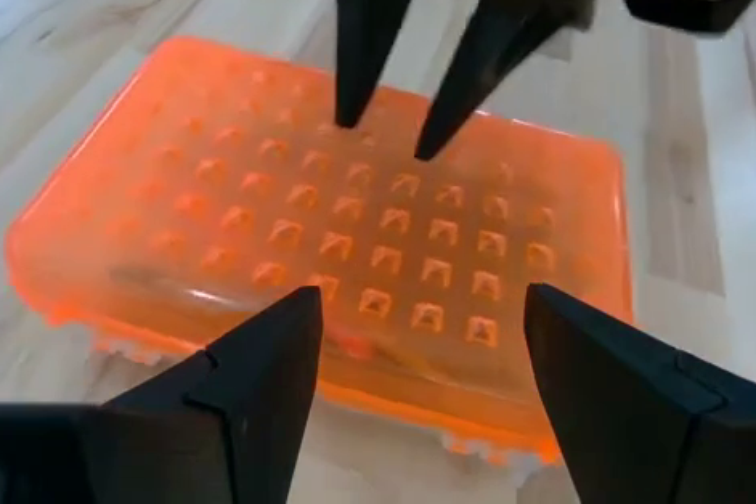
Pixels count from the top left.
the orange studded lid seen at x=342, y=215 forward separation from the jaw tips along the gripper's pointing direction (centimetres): 8.5
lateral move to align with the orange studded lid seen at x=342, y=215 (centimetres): left 2.4
